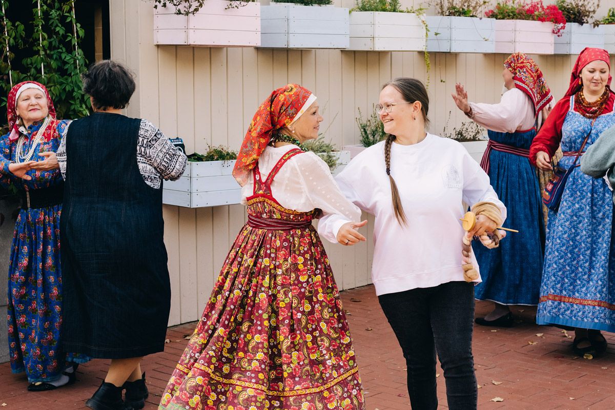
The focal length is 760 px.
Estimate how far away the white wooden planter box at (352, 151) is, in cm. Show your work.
Edge pixels: (350, 158), (365, 147)
True size: about 16.8 cm
Size in pixels = sqrt((365 - 350)^2 + (158 - 147)^2) = 19 px
Distance = focal length * true size / size in pixels = 760 * 16.8 / 19 = 672.0 cm
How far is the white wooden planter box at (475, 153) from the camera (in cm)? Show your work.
Edge pixels: (460, 143), (487, 143)
True size: about 27.9 cm
Size in pixels = 487 - 460 = 27 px
Distance = focal length * true size / size in pixels = 760 * 27.9 / 27 = 785.3 cm
